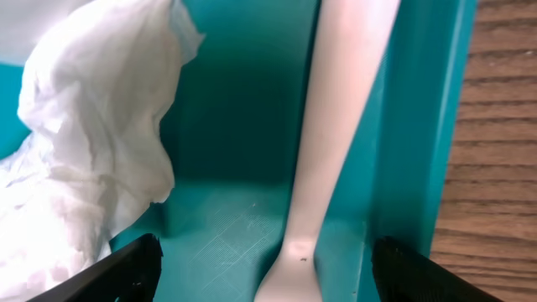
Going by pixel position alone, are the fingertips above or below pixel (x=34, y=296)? above
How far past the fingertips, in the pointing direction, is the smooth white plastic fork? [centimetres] 1.5 centimetres
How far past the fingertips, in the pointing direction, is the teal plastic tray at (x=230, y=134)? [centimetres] 1.5 centimetres
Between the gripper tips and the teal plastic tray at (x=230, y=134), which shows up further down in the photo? the gripper tips
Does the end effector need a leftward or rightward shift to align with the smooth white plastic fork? right
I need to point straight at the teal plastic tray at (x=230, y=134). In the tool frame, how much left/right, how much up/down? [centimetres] left by 1.2 centimetres, then up by 3.7 centimetres
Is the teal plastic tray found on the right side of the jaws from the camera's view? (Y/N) N
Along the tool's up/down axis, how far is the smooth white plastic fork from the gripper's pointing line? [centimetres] up by 7.3 centimetres
